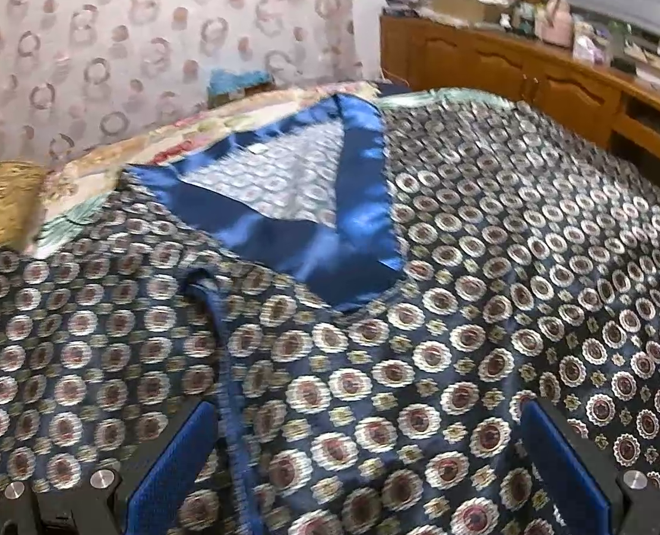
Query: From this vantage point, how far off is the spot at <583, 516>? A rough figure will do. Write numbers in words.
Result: Five centimetres.
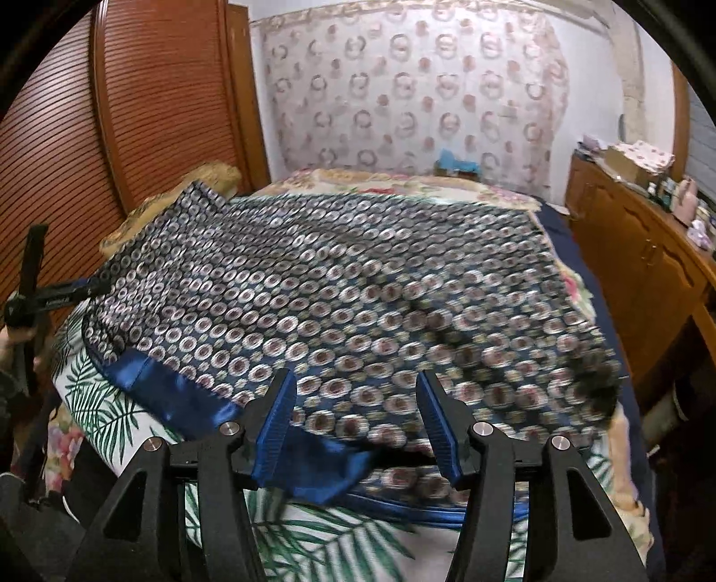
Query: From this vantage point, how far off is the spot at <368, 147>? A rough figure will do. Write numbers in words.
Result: One hundred eighty-eight centimetres.
